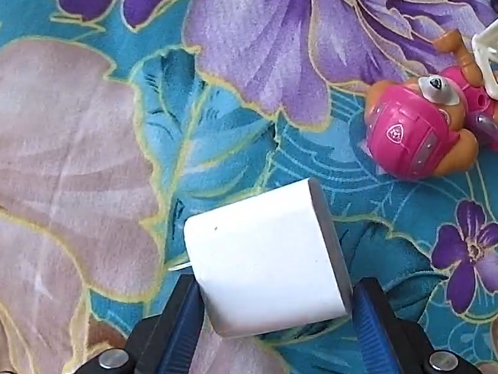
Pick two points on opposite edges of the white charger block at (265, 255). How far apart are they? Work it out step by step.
True size ≈ 4.1 cm
Edges: (247, 198), (288, 327)
Apparent size = √((288 − 247)² + (327 − 198)²) = 135 px
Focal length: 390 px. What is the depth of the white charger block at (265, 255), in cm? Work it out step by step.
Depth = focal length × true size / apparent size = 390 × 4.1 / 135 = 11.8 cm
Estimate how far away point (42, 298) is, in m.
0.122
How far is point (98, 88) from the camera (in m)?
0.136
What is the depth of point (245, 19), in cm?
15.2
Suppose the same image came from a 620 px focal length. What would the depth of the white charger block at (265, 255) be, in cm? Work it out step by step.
Depth = focal length × true size / apparent size = 620 × 4.1 / 135 = 18.8 cm
